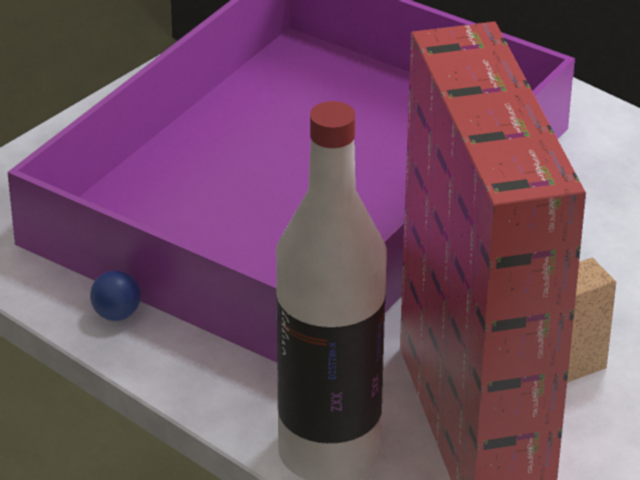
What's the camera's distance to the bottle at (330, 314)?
1.5m
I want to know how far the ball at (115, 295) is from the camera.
1.7m
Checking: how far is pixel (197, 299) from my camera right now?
1.7m
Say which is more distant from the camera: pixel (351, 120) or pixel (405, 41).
pixel (405, 41)
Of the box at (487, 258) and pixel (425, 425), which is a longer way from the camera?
pixel (425, 425)
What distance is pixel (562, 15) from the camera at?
2.8m
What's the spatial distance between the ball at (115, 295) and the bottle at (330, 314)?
0.3m
